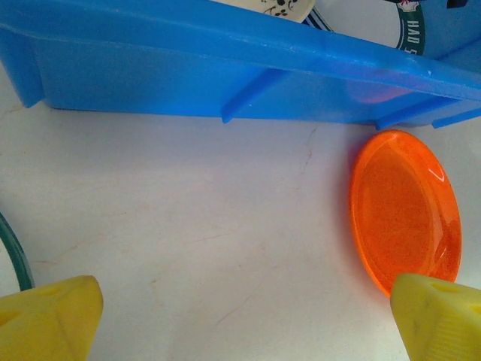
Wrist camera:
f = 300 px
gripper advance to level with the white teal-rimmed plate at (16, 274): 24 millimeters
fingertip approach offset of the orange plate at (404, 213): 158 millimeters
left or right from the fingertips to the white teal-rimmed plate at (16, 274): left
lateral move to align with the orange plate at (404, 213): right: 146 millimeters
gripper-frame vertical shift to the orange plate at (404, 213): down: 71 millimeters
